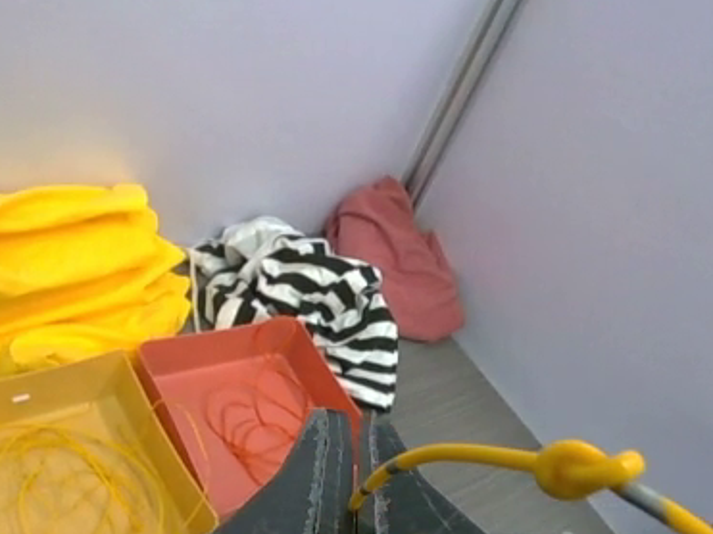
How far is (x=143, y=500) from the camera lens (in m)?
0.647

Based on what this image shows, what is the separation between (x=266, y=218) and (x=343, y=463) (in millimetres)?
836

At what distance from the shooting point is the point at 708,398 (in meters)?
0.768

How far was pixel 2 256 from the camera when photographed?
0.645m

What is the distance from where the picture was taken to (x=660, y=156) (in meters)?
0.781

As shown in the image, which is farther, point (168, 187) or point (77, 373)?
point (168, 187)

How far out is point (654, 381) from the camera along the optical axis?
813 mm

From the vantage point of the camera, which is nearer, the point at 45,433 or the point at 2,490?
the point at 2,490

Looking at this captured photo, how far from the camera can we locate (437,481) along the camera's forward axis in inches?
30.93

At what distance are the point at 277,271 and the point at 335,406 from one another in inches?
6.55

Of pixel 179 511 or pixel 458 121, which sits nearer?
pixel 179 511

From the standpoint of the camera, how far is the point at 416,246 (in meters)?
1.000

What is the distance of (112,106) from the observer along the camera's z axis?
0.721 m

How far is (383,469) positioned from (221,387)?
0.693 metres

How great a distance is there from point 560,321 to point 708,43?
34.0cm

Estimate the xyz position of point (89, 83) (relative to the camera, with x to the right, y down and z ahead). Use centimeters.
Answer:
(-23.8, -16.2, 69.0)

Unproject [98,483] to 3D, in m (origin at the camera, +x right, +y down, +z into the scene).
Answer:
(-0.224, 0.188, 0.644)

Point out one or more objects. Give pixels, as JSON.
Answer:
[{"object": "yellow cable", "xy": [583, 469]}]
